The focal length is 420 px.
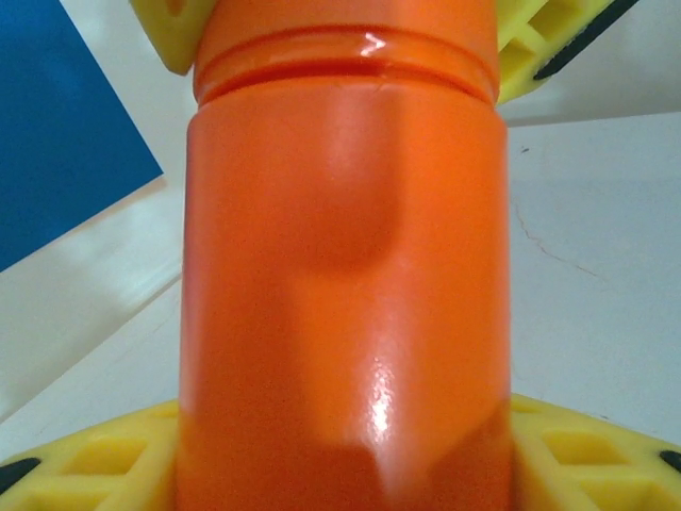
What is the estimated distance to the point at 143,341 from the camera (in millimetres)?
474

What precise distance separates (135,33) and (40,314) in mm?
362

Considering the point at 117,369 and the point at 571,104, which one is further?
the point at 571,104

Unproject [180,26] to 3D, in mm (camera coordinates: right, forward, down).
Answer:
(-22, 57, -32)

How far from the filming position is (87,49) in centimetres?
48.6

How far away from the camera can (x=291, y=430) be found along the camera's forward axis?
5.3 centimetres

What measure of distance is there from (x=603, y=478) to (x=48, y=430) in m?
0.489

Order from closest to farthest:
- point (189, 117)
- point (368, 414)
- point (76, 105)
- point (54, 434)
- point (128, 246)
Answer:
point (368, 414)
point (54, 434)
point (76, 105)
point (128, 246)
point (189, 117)

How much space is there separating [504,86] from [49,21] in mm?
558

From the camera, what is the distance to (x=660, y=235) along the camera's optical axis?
0.339 metres

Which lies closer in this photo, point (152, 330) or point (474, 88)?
point (474, 88)

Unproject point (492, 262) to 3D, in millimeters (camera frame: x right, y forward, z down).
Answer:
(22, 61, 1)

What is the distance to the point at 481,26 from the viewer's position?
61mm

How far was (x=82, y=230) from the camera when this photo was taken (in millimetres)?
496

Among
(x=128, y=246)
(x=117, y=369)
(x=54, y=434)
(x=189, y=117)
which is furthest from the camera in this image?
(x=189, y=117)

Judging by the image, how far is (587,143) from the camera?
50.3cm

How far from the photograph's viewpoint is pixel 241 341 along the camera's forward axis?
5.5 cm

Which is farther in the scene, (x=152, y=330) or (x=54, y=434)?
(x=152, y=330)

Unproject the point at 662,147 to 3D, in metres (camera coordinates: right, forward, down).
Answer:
(0.343, 0.443, -0.115)

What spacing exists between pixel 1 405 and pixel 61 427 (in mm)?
111

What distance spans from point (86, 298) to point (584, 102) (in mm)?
717

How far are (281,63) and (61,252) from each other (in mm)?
532

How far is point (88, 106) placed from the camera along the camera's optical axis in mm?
492
